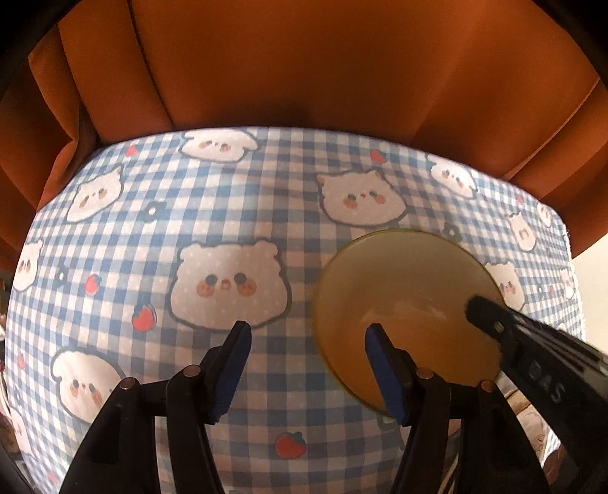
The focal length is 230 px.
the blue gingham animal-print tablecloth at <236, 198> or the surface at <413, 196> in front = The blue gingham animal-print tablecloth at <236, 198>
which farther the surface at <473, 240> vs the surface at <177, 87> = The surface at <473, 240>
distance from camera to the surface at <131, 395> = 2.1 inches
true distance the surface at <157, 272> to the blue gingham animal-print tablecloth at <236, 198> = 4.1 inches
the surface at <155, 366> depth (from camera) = 5.7 inches
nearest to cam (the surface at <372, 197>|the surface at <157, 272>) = The surface at <157, 272>
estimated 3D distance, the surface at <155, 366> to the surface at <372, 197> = 10.5 inches
